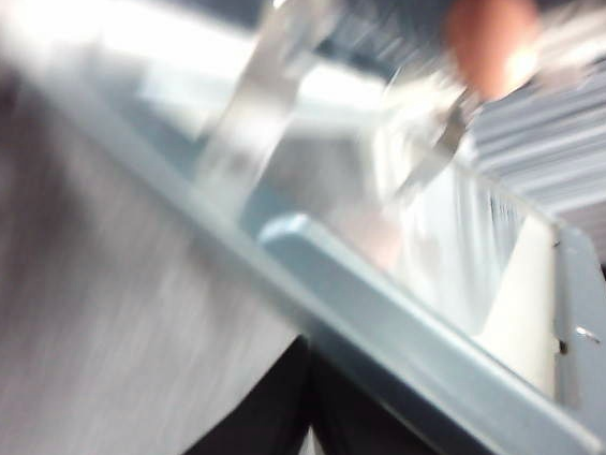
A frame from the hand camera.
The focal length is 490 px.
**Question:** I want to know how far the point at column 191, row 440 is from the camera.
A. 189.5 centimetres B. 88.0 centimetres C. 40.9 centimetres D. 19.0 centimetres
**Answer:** D.

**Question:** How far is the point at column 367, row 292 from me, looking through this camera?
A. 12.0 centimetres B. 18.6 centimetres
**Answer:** A.

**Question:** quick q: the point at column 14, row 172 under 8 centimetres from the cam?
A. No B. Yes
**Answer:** A.

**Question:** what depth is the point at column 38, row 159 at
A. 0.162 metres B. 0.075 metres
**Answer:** A.

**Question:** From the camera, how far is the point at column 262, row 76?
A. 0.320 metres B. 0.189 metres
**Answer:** B.

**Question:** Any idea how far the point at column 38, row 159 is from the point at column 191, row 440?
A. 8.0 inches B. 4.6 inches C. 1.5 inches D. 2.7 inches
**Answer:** B.

